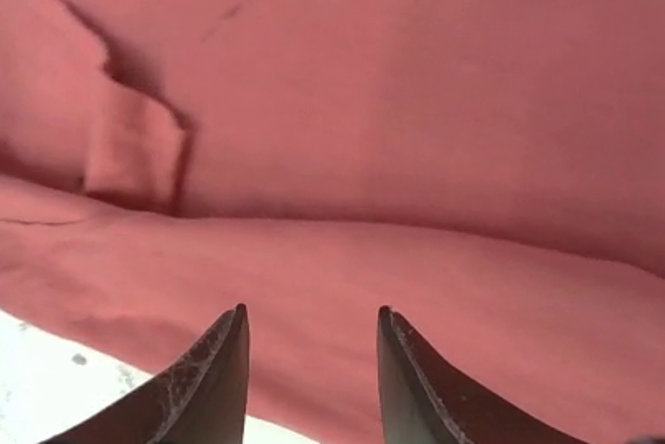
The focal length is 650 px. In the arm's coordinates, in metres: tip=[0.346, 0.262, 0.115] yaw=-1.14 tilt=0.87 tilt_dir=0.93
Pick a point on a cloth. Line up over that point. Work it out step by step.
Cloth: at (509, 89)
Spot straight below the gripper: (448, 261)
Error right in the image: about 0.021 m
Error up in the image: about 0.060 m
Image right, in the arm's axes = (cos(yaw), sin(yaw)) = (cos(-1.14), sin(-1.14)) = (0.418, -0.909)
Image up, in the arm's axes = (-sin(yaw), cos(yaw)) = (0.909, 0.418)
Move = error right * image right + error up * image up = 0.021 * (0.418, -0.909) + 0.060 * (0.909, 0.418) = (0.063, 0.006) m
Target = tip + move = (0.346, 0.262) + (0.063, 0.006) = (0.409, 0.268) m
Distance to move = sqrt(0.063^2 + 0.006^2) = 0.063 m
Lined up before the move (within 0.02 m)? 0.063 >= 0.02, so no
